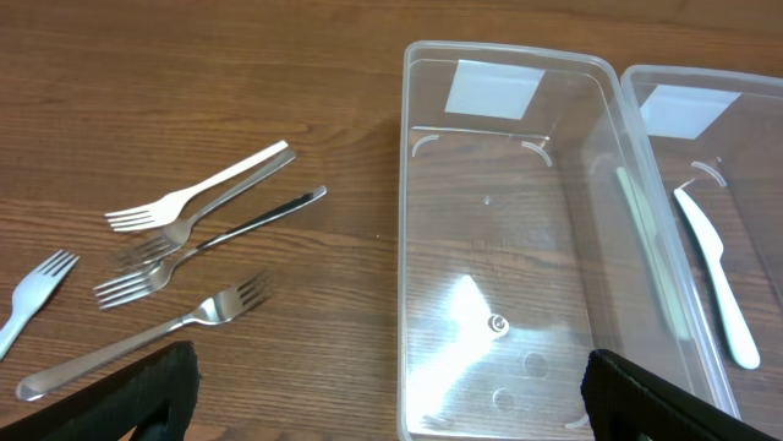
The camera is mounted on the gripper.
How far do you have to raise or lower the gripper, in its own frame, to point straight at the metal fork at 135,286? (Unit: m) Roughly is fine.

Down by 0.11 m.

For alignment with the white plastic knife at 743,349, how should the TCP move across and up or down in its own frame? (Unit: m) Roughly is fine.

Right by 0.29 m / down by 0.17 m.

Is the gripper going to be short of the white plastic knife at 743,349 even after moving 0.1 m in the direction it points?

Yep.

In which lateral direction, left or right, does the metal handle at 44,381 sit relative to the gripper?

Left.

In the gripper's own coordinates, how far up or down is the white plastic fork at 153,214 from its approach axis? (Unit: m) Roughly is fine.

Down by 0.07 m.

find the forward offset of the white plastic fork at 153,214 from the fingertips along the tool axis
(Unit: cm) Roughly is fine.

24 cm.

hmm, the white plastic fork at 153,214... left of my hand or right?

Left.

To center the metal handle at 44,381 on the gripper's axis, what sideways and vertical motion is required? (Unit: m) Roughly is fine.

Left by 0.25 m / down by 0.15 m.

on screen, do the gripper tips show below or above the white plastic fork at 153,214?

Below.

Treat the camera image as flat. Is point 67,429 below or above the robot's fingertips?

Below.

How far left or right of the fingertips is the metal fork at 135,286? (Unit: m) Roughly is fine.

Left by 0.21 m.

